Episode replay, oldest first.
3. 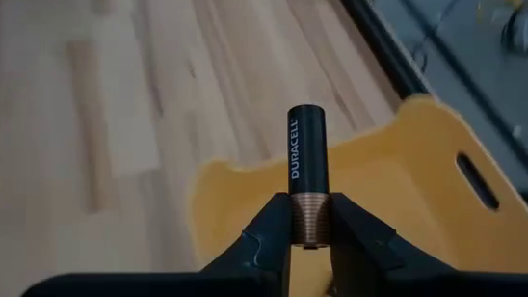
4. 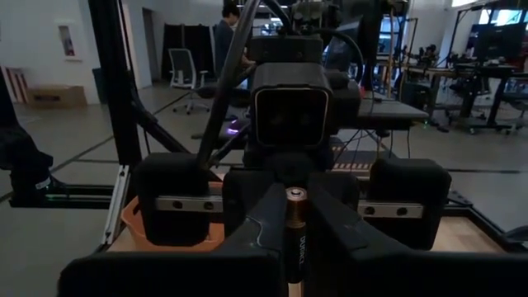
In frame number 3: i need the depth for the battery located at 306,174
10.1 centimetres
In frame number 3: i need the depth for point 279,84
33.6 centimetres
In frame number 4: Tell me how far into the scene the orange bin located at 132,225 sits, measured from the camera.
44.0 centimetres
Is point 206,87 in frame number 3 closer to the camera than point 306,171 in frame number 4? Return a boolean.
false
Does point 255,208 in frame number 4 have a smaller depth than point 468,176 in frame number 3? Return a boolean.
true
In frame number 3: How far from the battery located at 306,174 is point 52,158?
27.3 centimetres
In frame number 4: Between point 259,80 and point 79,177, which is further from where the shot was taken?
point 79,177
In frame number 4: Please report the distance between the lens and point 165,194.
16.7 centimetres
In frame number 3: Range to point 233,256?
6.3 centimetres
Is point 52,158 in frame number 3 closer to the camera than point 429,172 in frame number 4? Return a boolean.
false
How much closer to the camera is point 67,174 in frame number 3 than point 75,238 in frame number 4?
22.1 centimetres
